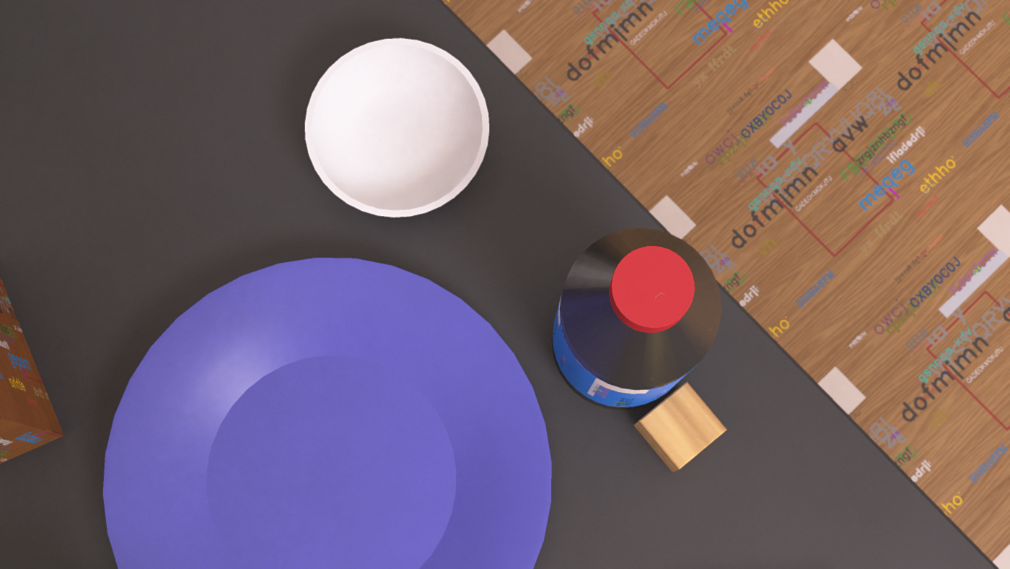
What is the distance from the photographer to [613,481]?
0.71 meters

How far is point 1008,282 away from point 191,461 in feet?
3.67

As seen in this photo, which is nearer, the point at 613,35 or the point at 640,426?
the point at 640,426

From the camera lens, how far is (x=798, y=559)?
708 millimetres

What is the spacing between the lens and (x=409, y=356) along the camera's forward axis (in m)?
0.71

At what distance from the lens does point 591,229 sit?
732 millimetres

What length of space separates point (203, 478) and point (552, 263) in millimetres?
185

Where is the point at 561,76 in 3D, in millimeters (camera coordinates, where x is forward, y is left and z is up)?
(1645, -59, 216)

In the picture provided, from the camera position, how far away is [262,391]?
0.71m

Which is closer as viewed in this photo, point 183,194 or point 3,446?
point 3,446

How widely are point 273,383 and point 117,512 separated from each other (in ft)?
0.29

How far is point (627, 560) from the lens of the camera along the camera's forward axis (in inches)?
27.85

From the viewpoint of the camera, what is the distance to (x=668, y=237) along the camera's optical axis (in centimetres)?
62.0

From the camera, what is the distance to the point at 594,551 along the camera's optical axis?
0.71 m

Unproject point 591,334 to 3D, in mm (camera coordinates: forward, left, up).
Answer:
(606, -33, -19)

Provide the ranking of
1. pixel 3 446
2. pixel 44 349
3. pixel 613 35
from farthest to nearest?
pixel 613 35 > pixel 44 349 > pixel 3 446

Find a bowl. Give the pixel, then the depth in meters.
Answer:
[397, 127], 0.735 meters

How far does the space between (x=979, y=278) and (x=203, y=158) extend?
1077mm
